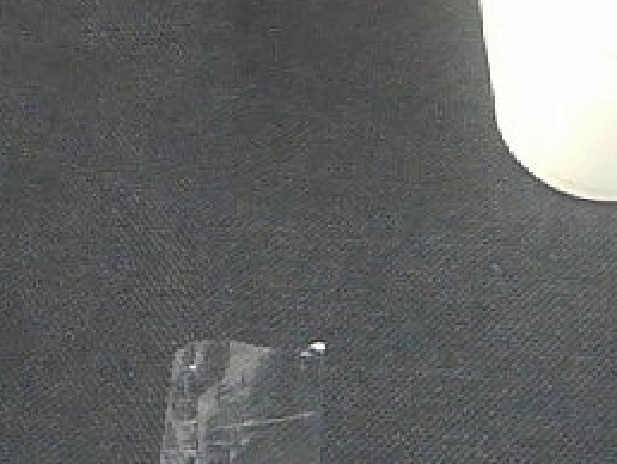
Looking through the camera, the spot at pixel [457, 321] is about 35 cm away.
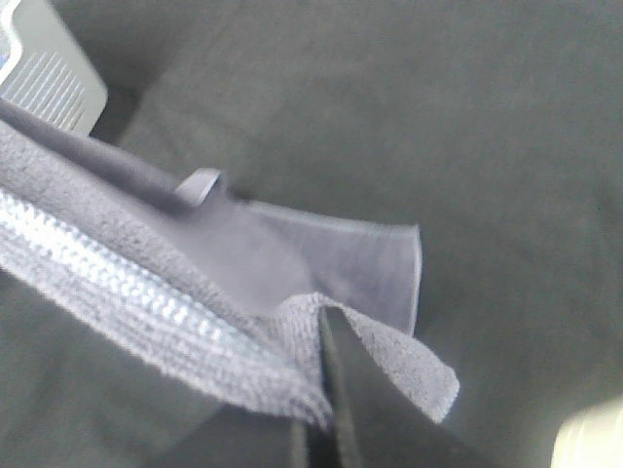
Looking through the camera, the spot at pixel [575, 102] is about 54 cm away.
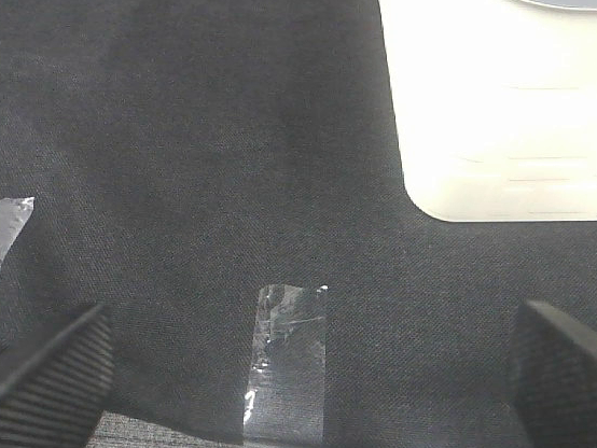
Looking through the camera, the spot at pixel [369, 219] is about 37 cm away.
